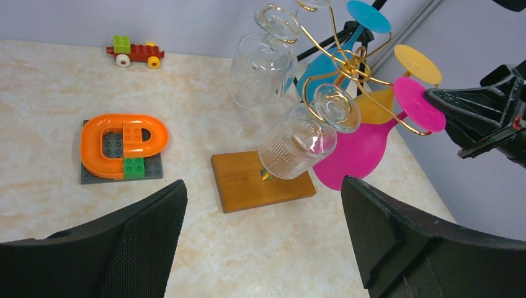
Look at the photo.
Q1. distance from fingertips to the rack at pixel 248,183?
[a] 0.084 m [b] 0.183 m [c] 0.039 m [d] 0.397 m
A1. d

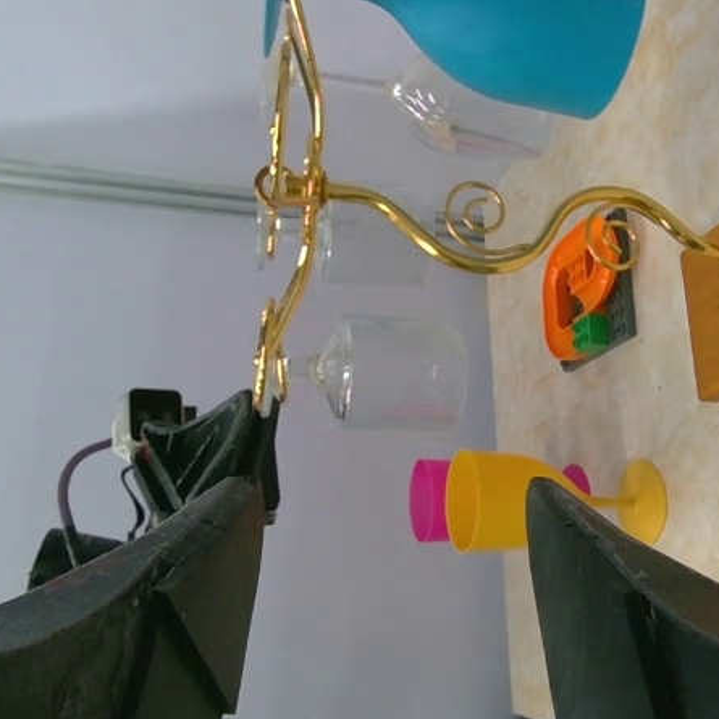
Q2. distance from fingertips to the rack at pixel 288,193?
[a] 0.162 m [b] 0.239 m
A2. b

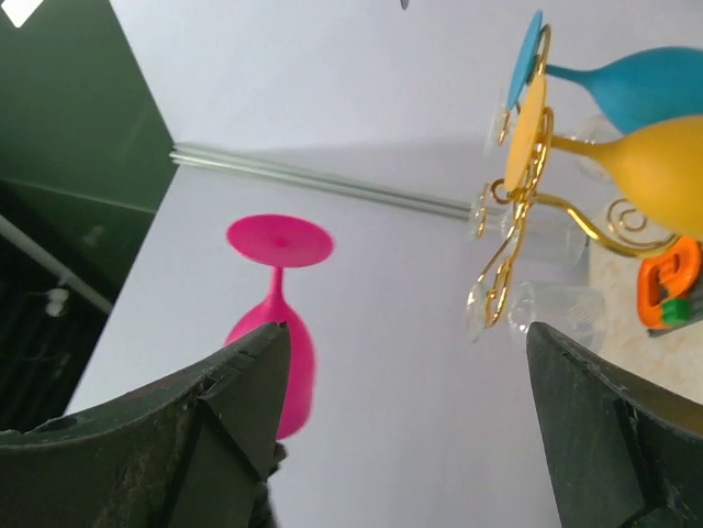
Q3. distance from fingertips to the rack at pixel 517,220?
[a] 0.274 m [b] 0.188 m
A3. a

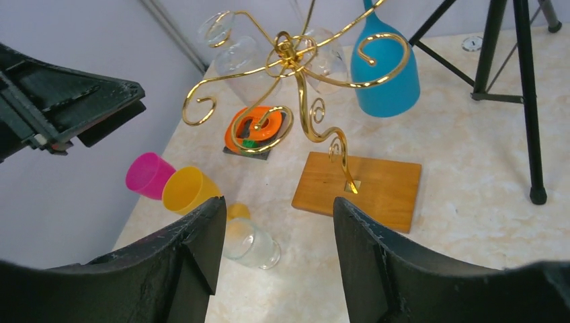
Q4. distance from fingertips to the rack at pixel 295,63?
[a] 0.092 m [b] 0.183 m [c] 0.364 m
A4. b

